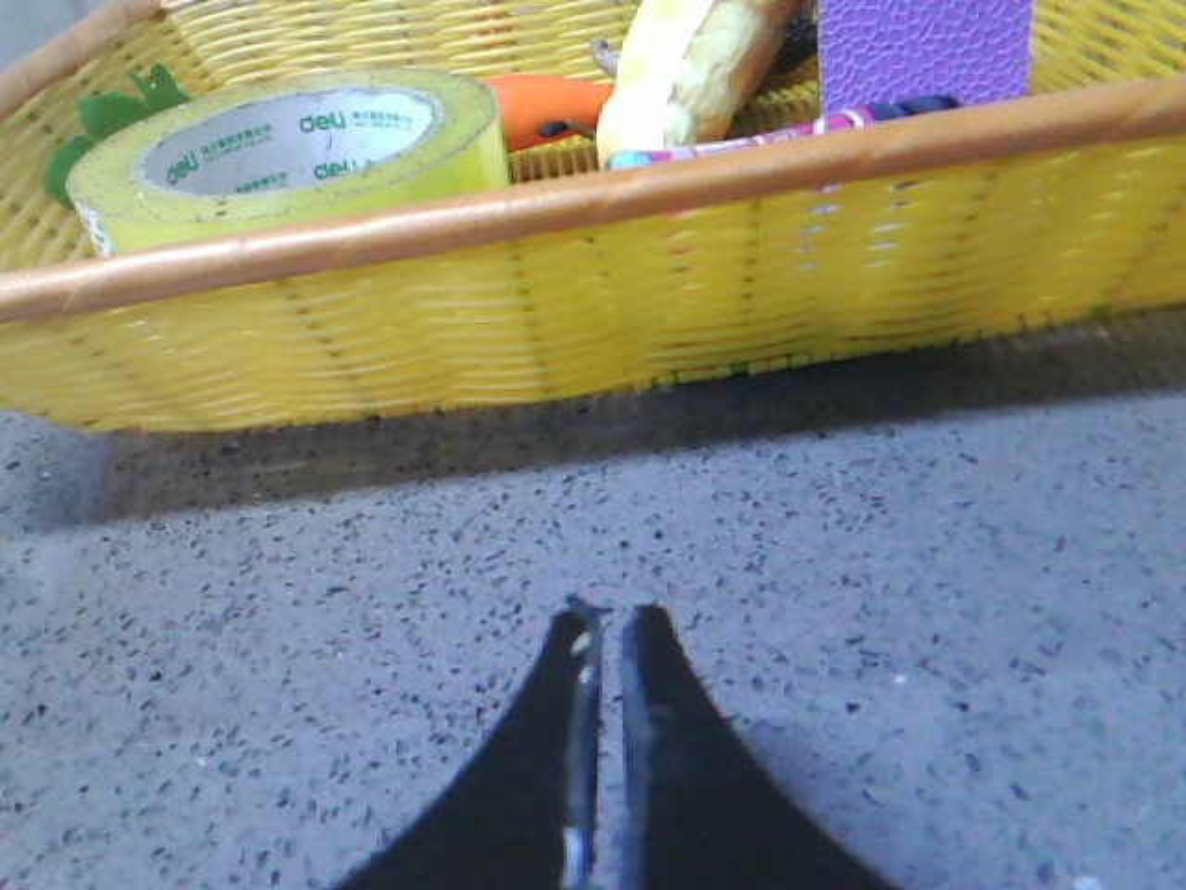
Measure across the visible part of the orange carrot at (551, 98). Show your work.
True size ≈ 2.3 cm
Edge pixels: (546, 74), (560, 139)
Size in the image = sqrt((560 - 546)^2 + (139 - 74)^2) = 66 px
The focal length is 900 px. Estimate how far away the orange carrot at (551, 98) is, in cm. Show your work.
Distance = focal length * true size / size in the image = 900 * 2.3 / 66 = 31.4 cm
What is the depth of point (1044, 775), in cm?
14.3
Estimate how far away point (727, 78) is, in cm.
29.0
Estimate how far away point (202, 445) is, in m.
0.236
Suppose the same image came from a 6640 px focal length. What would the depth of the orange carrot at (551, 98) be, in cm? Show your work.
Distance = focal length * true size / size in the image = 6640 * 2.3 / 66 = 231.4 cm
